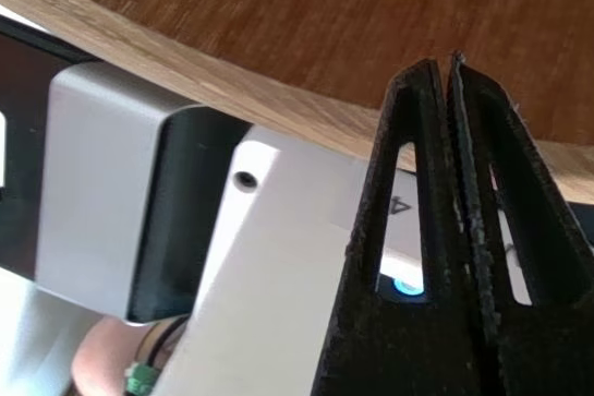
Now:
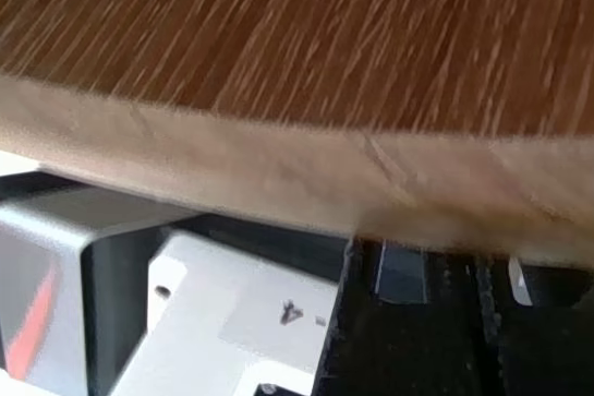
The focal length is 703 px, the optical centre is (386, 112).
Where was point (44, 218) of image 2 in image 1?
[122, 87]
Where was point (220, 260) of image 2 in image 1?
[316, 148]
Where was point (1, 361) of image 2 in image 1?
[27, 262]
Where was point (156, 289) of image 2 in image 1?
[237, 177]
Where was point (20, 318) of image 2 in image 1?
[66, 207]
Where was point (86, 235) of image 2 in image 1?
[169, 105]
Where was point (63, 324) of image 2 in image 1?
[118, 216]
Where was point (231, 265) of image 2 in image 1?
[328, 155]
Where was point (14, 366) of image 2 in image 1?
[44, 267]
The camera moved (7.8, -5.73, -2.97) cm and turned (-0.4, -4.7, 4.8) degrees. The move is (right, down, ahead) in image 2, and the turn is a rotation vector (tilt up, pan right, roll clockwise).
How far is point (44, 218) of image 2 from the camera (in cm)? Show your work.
In image 1: (122, 87)
Lens distortion: small
Without the rotation = (122, 87) rotated by (0.4, 4.7, -4.8) degrees = (185, 102)
Shift in x = 185 − 44 = 141 px
Pixels from centre = 185 − 386 = -201 px
Depth = (focal length × move right − pixels from centre × move ahead) / shift = (703 × 7.8 − (-201) × (-2.97)) / 141 = (5483.4 − 596.97) / 141 = 4886.43 / 141 = 34.7 cm
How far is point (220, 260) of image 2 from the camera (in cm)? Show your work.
In image 1: (316, 148)
Lens distortion: small
Without the rotation = (316, 148) rotated by (0.4, 4.7, -4.8) degrees = (377, 146)
Shift in x = 377 − 220 = 157 px
Pixels from centre = 377 − 386 = -9 px
Depth = (focal length × move right − pixels from centre × move ahead) / shift = (703 × 7.8 − (-9) × (-2.97)) / 157 = (5483.4 − 26.73) / 157 = 5456.67 / 157 = 34.8 cm
